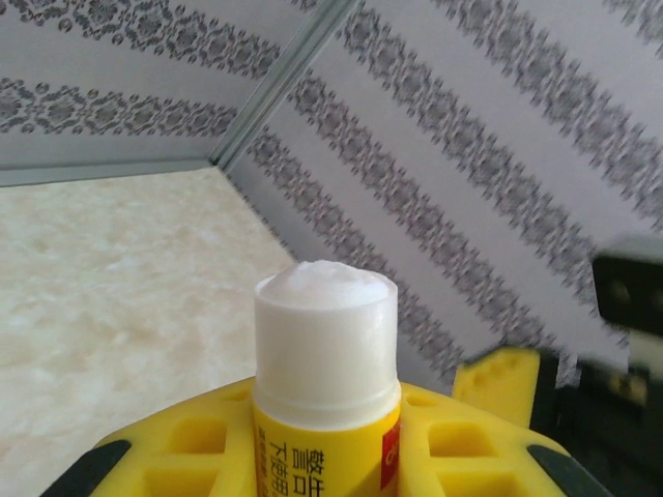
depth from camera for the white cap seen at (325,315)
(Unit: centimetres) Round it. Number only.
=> 6
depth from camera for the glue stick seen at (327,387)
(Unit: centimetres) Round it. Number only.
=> 6
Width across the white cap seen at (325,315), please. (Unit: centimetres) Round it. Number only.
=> 2
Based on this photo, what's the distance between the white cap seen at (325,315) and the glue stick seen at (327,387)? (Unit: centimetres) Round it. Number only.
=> 1
